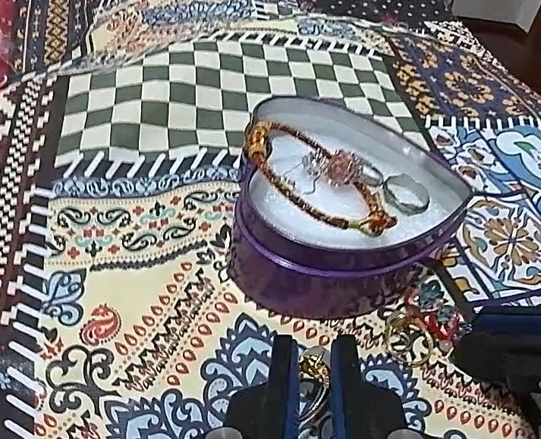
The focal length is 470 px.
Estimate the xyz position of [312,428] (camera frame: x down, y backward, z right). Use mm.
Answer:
(63, -130, 12)

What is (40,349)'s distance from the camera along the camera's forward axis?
14.6cm

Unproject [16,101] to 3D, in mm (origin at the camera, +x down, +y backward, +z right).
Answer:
(-66, -228, -144)

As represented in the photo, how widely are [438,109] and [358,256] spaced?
0.625 ft

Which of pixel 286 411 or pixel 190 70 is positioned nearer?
pixel 286 411

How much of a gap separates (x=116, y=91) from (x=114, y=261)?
4.00 inches

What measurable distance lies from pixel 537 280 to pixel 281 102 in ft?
0.481

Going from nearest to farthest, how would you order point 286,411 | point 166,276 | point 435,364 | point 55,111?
point 286,411 < point 435,364 < point 166,276 < point 55,111

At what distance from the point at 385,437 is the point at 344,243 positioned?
0.082 metres

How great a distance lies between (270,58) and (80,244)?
16.5 centimetres

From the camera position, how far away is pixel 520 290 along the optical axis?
0.612 ft

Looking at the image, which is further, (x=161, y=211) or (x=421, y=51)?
(x=421, y=51)

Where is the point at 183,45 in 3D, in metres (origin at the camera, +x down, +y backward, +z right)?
(-0.106, -0.268, -0.055)

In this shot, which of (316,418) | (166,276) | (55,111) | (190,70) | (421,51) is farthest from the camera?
(421,51)

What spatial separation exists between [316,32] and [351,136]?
0.135m

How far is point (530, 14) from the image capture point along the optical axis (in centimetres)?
183.1

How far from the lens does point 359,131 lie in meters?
0.213

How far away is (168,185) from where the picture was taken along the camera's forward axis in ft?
0.685

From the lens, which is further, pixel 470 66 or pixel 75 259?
pixel 470 66

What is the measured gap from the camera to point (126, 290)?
0.566ft

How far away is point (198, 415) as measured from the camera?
0.450 feet

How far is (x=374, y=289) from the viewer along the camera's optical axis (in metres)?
0.160

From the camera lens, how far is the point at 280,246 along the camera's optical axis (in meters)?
0.146
